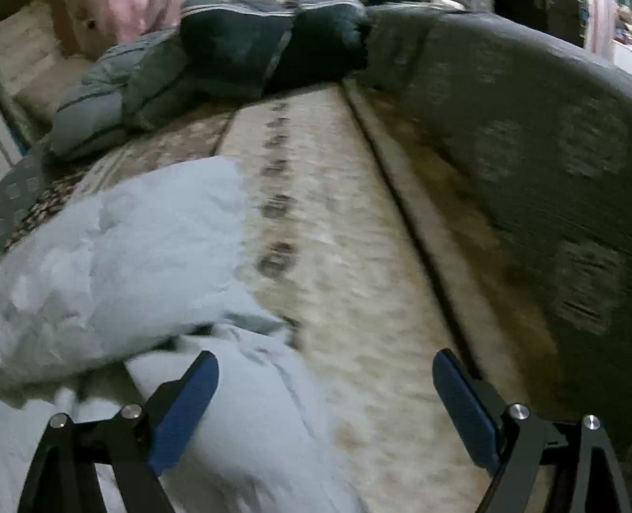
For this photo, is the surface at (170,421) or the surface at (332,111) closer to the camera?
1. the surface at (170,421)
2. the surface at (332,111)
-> 1.
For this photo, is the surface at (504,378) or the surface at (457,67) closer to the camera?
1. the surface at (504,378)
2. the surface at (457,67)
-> 1.
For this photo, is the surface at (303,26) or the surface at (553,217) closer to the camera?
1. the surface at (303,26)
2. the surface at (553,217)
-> 2.
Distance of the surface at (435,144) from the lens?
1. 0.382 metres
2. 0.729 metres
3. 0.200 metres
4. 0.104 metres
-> 1.
